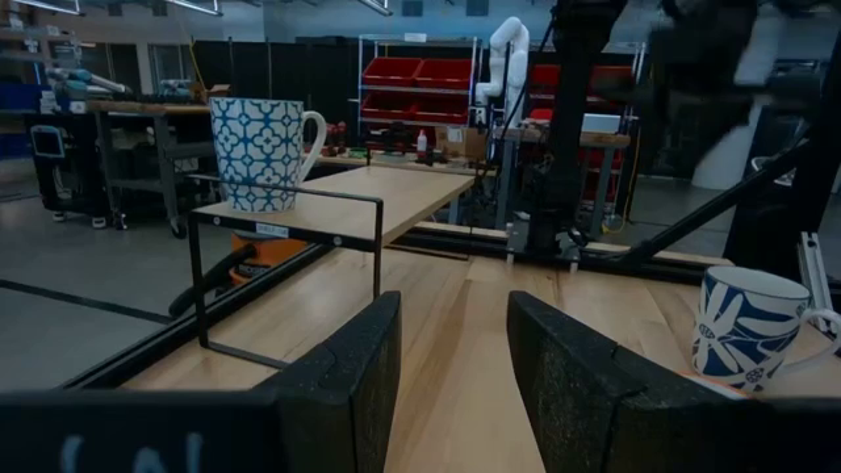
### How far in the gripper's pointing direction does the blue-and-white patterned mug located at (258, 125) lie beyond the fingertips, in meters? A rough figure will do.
Approximately 0.30 m

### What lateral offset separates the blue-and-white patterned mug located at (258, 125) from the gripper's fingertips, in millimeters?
Left by 160 mm

